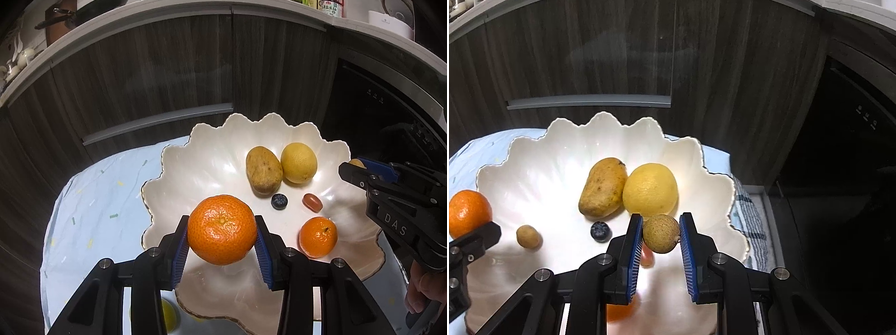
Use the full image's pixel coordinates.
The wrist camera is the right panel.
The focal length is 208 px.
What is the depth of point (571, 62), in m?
0.479
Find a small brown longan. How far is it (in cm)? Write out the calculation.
Position in the image: (661, 233)
Edges: (661, 213), (661, 254)
Size in pixels = 254 - 213 = 41 px
Physical size ≈ 2.2 cm
Depth = focal length × physical size / size in pixels = 208 × 2.2 / 41 = 11.2 cm
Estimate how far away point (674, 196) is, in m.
0.195
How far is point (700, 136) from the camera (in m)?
0.628
